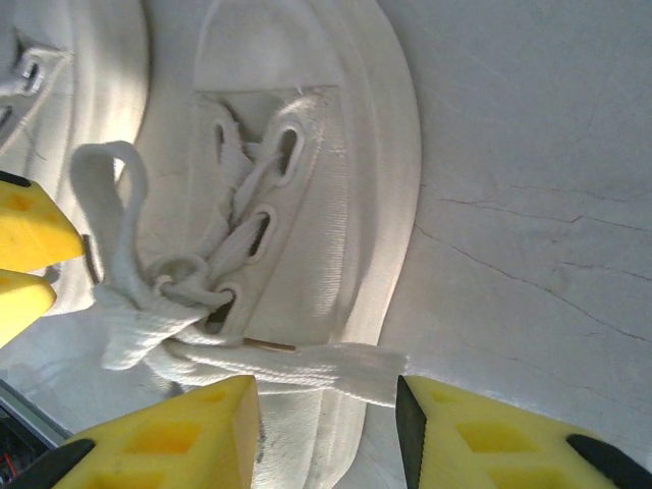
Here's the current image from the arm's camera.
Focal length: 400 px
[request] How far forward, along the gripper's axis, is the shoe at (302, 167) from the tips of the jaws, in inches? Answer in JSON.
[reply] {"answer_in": 3.0}
